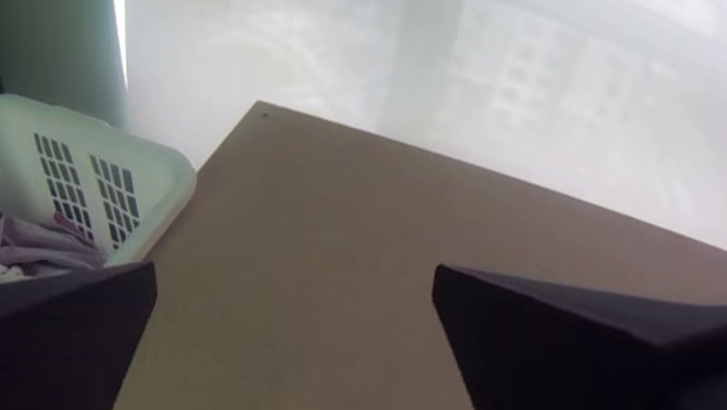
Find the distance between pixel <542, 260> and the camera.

About 0.483 m.

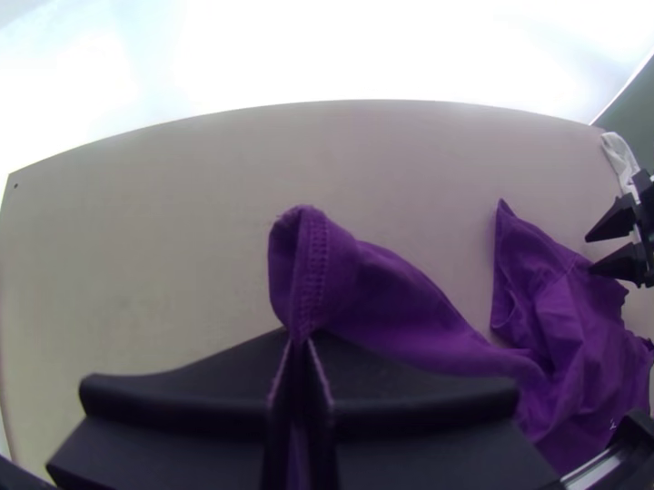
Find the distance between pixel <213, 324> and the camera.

About 0.226 m.

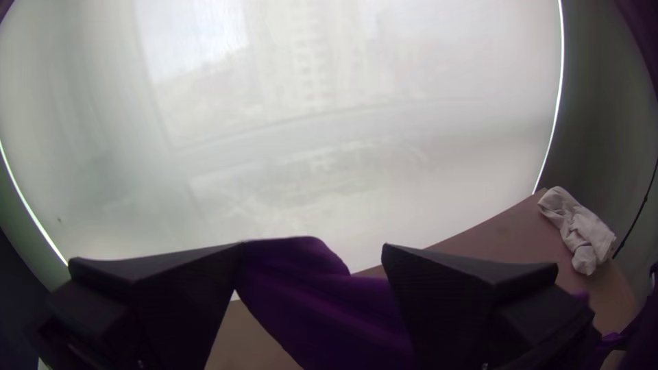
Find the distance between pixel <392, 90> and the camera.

About 0.396 m.

